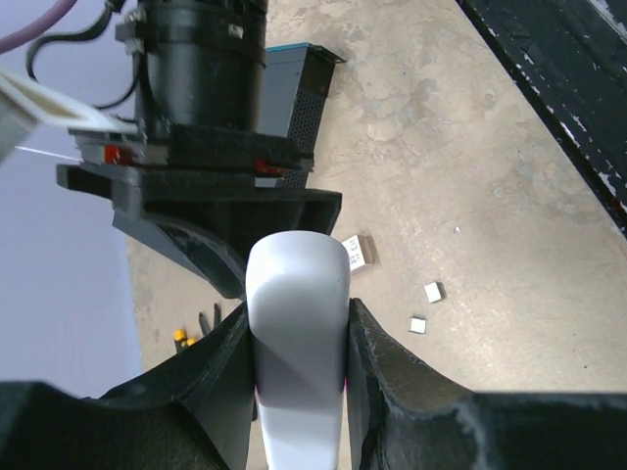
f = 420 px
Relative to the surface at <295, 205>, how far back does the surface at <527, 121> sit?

0.121 metres.

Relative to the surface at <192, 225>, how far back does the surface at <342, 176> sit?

0.287 metres.

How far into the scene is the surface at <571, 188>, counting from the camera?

0.290 metres.

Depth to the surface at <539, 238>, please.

0.302 metres.

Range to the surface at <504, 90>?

0.333 metres.

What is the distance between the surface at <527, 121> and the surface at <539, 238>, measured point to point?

0.091 metres.

